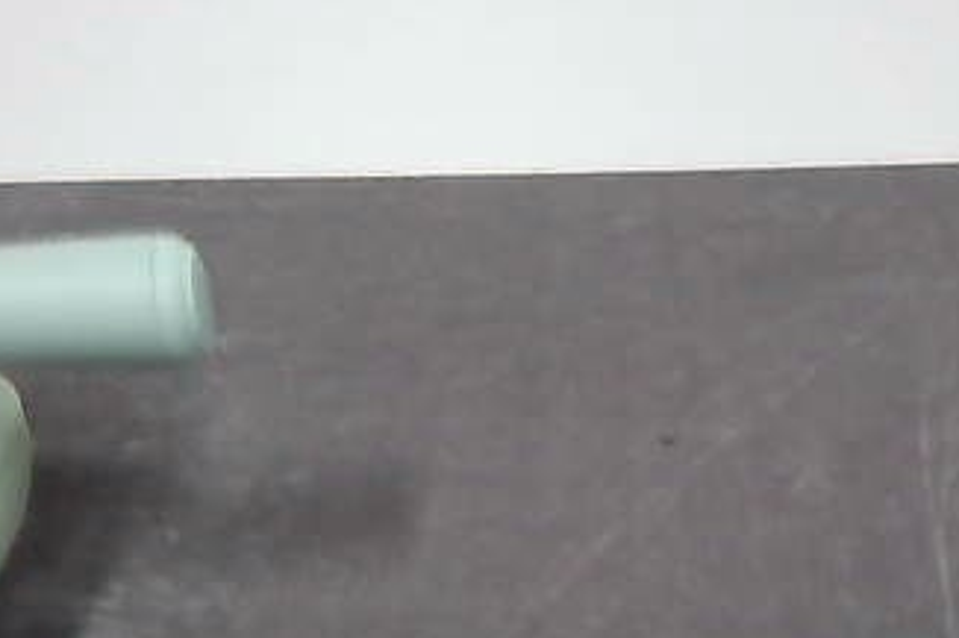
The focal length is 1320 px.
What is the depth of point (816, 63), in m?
0.697
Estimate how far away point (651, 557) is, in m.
0.414
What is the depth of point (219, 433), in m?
0.475
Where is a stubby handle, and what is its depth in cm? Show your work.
Pixel: (122, 298)
Edge pixels: (12, 245), (15, 363)
Size in pixels = √((15 - 12)² + (363 - 245)²) = 118 px
Real size ≈ 2.7 cm
Distance = focal length · real size / size in pixels = 1320 · 2.7 / 118 = 30.2 cm
